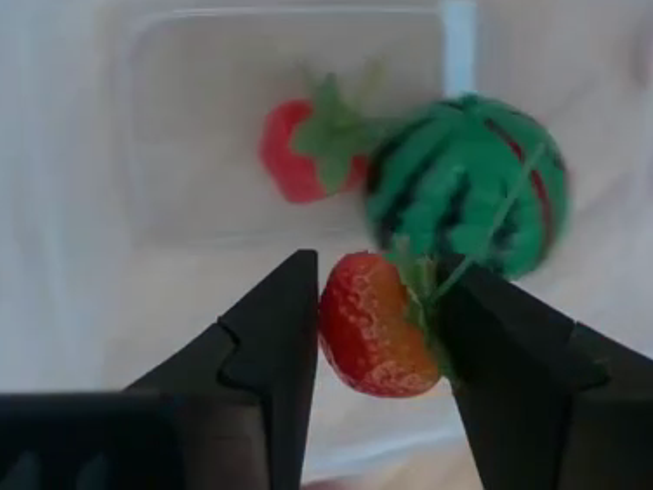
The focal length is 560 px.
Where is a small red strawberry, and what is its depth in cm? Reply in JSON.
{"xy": [374, 324], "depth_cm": 9.4}
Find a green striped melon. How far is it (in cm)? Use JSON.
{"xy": [466, 205], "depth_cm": 15.5}
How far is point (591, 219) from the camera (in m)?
0.24
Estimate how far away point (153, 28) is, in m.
0.17
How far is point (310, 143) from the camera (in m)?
0.17
